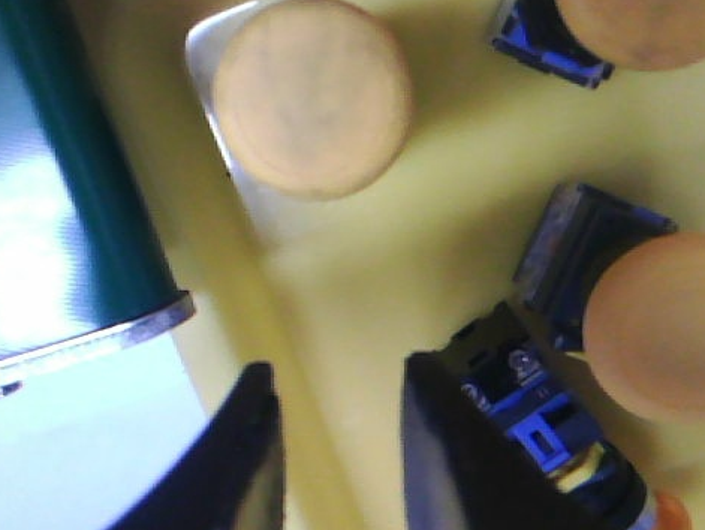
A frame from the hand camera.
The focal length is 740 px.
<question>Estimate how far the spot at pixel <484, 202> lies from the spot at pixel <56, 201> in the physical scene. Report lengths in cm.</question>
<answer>12.1 cm</answer>
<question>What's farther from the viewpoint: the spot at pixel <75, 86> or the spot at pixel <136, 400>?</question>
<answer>The spot at pixel <136, 400></answer>
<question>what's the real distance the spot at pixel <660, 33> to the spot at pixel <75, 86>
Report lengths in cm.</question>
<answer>11.4 cm</answer>
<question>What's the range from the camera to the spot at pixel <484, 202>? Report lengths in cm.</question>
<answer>21.8 cm</answer>
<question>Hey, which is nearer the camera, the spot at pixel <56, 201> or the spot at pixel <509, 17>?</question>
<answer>The spot at pixel <56, 201></answer>
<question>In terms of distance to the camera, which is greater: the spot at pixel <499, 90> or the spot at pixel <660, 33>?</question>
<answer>The spot at pixel <499, 90></answer>
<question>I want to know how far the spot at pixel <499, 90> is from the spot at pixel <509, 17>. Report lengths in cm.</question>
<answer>2.7 cm</answer>
